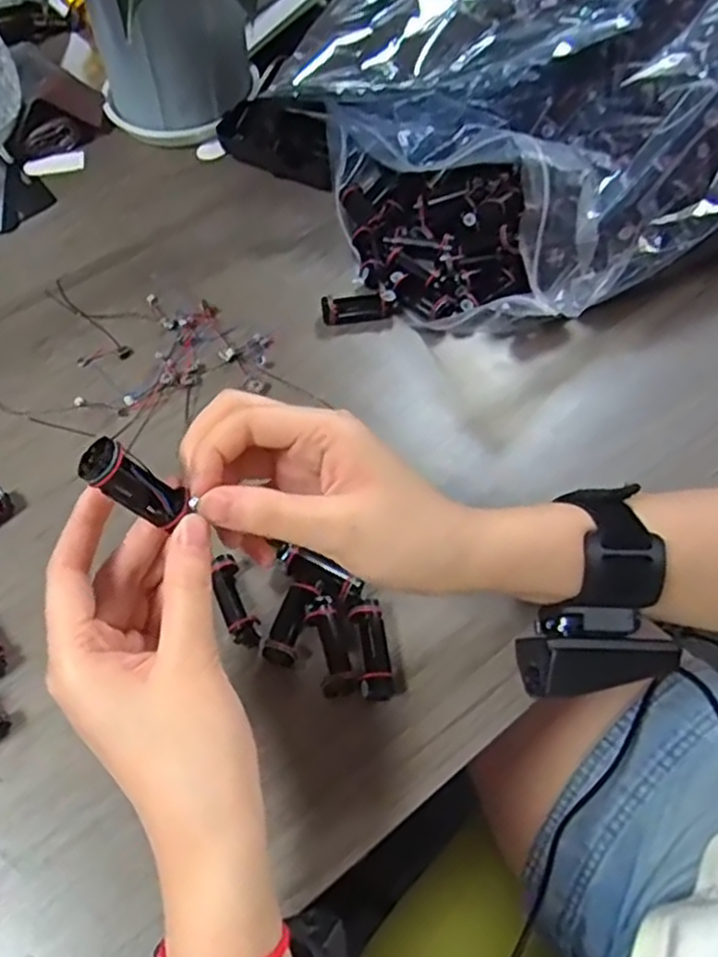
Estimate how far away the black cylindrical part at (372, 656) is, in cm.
36.4
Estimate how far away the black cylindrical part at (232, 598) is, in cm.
38.0
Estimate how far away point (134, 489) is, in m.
0.26
